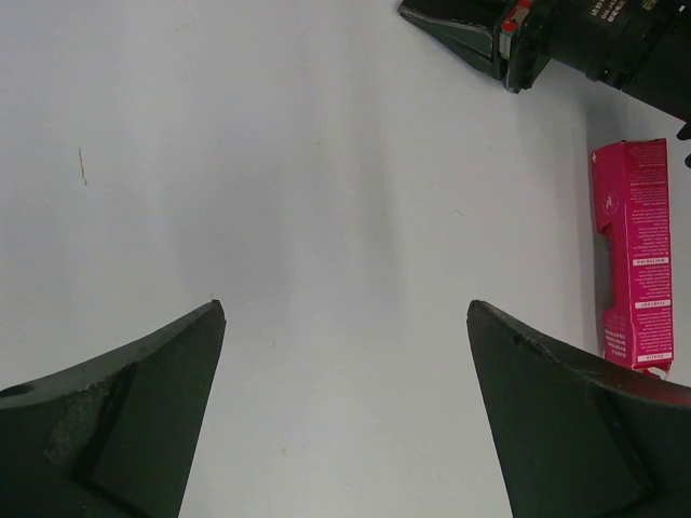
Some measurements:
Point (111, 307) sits 11.3 inches from the camera.
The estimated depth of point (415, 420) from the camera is 12.2 inches.
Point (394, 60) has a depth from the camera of 11.9 inches.
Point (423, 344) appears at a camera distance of 12.2 inches.
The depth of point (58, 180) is 11.1 inches.
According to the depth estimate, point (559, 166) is 12.4 inches from the camera.
